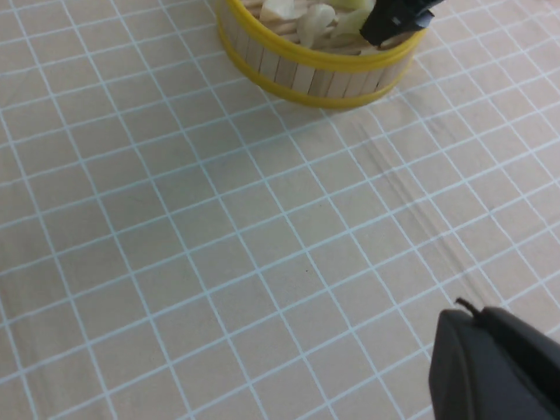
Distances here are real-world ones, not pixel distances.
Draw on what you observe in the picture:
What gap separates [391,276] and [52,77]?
375mm

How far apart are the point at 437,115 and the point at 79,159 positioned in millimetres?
375

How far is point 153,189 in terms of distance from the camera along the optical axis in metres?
0.47

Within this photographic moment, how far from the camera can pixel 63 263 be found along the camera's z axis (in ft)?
1.39

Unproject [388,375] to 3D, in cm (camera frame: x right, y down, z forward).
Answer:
(8.8, 13.5, 42.9)

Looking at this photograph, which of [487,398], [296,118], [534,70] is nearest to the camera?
[487,398]

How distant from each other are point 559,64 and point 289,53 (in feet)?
1.22

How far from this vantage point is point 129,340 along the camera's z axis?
0.40 metres

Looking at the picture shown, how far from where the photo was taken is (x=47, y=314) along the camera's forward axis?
15.79 inches

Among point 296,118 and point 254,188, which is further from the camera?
point 296,118

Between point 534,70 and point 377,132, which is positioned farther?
point 534,70

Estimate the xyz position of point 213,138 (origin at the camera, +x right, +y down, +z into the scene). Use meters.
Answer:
(-0.065, -0.070, 0.512)

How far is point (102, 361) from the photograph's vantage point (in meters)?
0.39

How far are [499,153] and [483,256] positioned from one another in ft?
0.43

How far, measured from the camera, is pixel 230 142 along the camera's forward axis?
1.685 ft

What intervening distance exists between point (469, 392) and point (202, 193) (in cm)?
40.7

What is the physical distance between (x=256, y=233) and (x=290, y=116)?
0.14 meters

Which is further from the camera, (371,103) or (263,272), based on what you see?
(371,103)

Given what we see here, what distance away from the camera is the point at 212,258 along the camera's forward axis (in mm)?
450

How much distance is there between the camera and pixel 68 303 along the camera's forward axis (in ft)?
1.34

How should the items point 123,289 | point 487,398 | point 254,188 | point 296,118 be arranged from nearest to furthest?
point 487,398
point 123,289
point 254,188
point 296,118

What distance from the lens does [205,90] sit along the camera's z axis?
0.54 meters

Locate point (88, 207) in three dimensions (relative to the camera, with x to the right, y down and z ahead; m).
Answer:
(-0.165, -0.002, 0.451)
